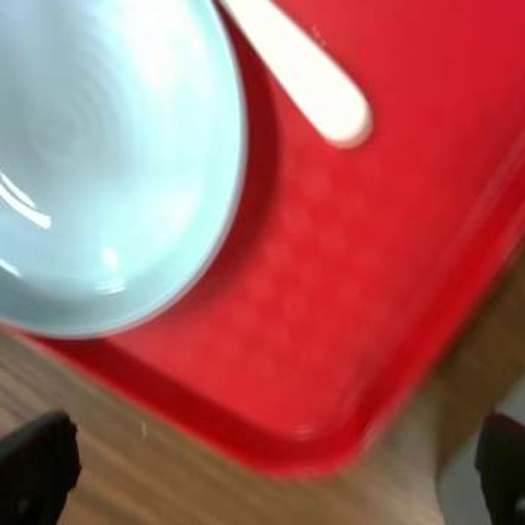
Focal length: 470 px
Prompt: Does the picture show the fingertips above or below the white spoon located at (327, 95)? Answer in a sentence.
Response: The fingertips appear below the white spoon located at (327, 95) in the picture.

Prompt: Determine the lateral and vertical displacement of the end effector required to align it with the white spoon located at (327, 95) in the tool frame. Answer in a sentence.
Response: Translate 2.0 centimetres right and 5.3 centimetres up.

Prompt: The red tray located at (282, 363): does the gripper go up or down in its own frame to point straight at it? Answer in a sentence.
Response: You'd move down.

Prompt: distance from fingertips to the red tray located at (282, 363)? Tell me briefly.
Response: About 13.4 centimetres straight-line.

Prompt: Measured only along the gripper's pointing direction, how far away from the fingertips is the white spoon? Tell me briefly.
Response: The white spoon: 12.5 centimetres.

